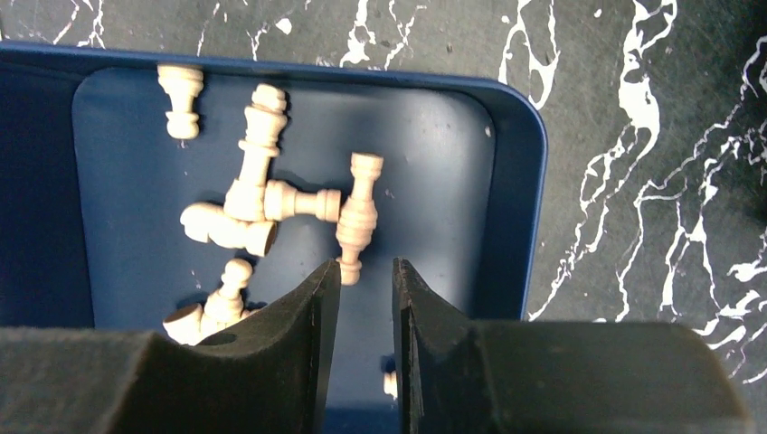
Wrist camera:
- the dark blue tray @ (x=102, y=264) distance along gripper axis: 0.020 metres
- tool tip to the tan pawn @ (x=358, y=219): 0.024 metres
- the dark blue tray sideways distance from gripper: left 0.124 metres
